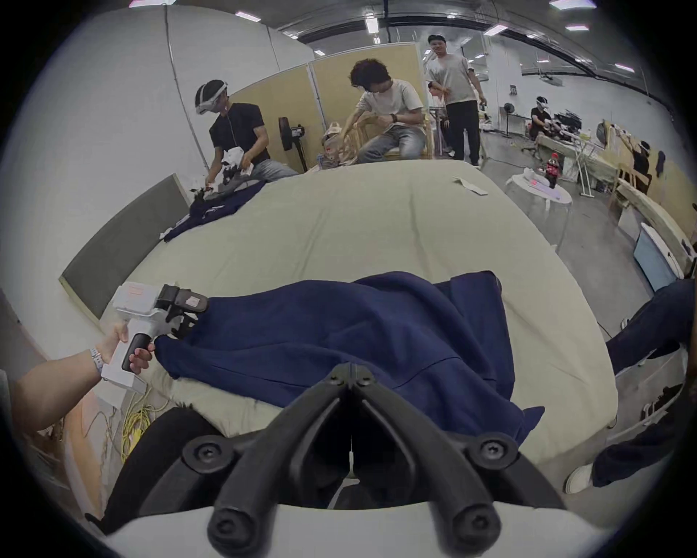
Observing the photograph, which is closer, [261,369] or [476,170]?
[261,369]

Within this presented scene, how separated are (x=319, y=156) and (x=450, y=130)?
6.907ft

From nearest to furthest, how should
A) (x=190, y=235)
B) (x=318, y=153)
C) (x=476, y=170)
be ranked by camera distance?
(x=476, y=170) < (x=190, y=235) < (x=318, y=153)

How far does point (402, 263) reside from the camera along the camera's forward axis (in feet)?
1.26

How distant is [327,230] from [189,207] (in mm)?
1580

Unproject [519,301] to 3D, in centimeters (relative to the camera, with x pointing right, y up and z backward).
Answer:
(28.4, -3.7, -26.7)

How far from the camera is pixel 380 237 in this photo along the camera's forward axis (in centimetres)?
45.7

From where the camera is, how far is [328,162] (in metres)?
1.63

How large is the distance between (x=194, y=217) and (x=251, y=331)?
1188 mm

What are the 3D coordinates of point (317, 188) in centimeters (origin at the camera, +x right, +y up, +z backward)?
(-12.9, 38.3, -81.1)

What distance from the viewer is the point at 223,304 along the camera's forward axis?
14.93 inches

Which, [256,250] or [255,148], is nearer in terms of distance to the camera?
[256,250]

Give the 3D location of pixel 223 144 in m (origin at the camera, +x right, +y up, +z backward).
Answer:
(-0.913, 0.991, -1.121)

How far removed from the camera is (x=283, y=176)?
1.17 m

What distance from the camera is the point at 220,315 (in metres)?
0.36

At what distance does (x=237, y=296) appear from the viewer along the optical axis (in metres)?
0.41

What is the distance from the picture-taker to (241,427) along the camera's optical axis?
0.22 meters

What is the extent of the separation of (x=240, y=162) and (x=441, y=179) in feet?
4.01

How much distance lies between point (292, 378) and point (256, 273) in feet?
0.94

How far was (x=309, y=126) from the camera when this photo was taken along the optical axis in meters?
1.66

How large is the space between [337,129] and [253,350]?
201.3cm

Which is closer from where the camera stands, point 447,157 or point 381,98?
point 381,98

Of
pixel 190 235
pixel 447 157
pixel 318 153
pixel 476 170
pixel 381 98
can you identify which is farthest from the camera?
pixel 447 157
